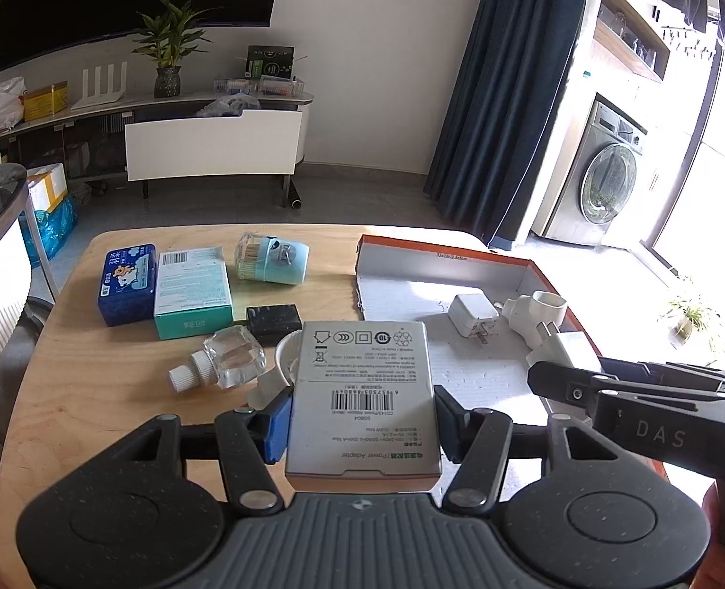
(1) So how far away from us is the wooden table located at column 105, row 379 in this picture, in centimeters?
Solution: 22.5cm.
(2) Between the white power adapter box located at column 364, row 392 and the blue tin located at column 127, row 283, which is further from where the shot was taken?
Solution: The blue tin.
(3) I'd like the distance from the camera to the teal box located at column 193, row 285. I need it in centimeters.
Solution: 28.8cm.
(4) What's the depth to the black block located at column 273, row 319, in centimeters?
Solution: 29.0cm.
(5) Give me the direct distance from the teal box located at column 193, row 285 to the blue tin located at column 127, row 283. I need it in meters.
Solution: 0.066m.
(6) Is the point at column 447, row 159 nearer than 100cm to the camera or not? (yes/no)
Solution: No.
